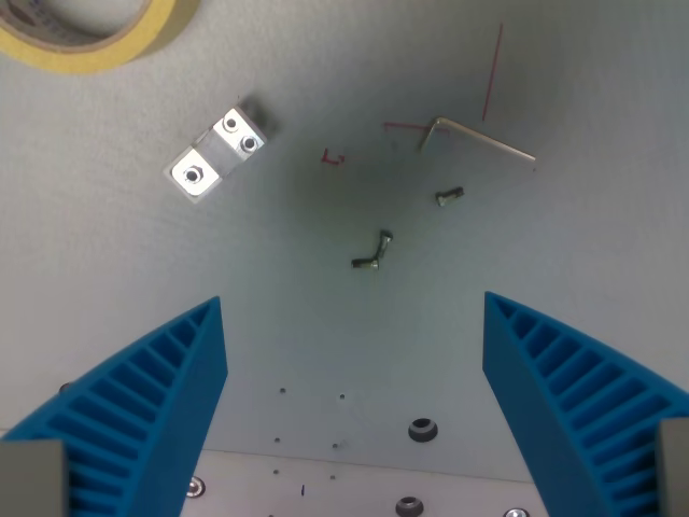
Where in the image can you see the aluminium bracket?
(215, 153)
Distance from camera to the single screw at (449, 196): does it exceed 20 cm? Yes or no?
Yes.
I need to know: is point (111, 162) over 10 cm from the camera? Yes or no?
Yes.
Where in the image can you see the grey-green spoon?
Not visible.
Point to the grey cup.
Not in frame.
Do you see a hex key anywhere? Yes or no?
Yes.
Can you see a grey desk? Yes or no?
Yes.
